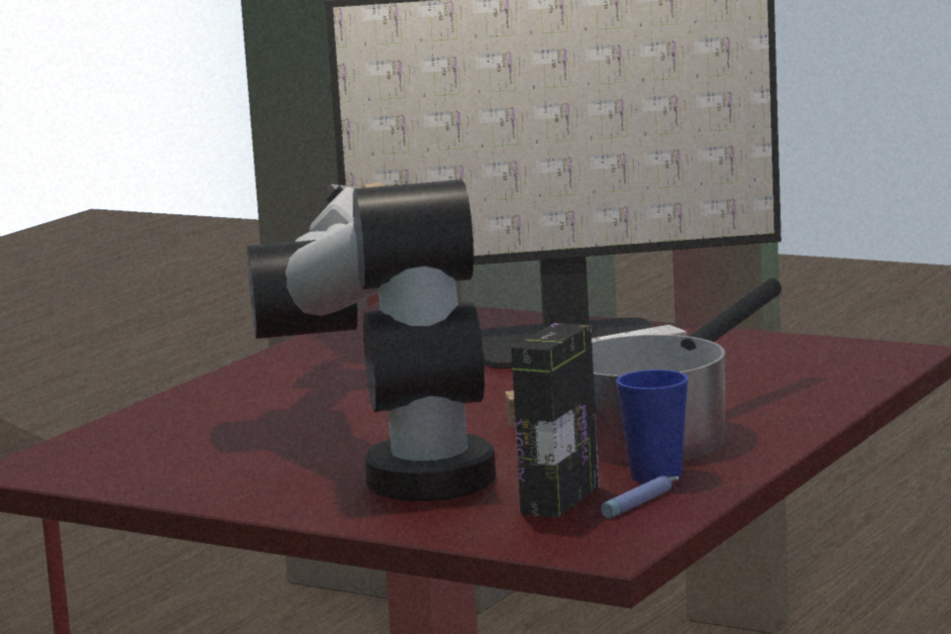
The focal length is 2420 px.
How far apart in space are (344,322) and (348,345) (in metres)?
0.435

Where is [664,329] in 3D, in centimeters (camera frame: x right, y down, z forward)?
(22.3, 1.5, 286.1)

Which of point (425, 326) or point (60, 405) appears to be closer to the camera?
point (425, 326)

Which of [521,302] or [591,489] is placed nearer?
[591,489]

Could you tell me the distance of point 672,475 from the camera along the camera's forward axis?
2.433 m

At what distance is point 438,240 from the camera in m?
2.398

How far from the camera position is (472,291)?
14.442 feet

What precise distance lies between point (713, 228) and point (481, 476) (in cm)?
65.3

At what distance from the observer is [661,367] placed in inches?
103.83

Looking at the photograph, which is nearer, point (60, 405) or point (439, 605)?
point (439, 605)

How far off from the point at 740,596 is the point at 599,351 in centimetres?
182.1

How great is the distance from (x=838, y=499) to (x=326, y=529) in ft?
9.336

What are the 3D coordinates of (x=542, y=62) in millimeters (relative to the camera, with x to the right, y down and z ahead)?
(80, -304, 2896)

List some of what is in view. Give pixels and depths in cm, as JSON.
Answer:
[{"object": "marker", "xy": [637, 496], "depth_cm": 235.8}, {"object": "cup", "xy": [654, 421], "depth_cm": 240.8}]

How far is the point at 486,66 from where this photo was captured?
289.1 centimetres

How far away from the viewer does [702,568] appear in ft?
14.363

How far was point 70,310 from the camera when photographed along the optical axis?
7.156 metres

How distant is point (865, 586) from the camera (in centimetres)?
454.2
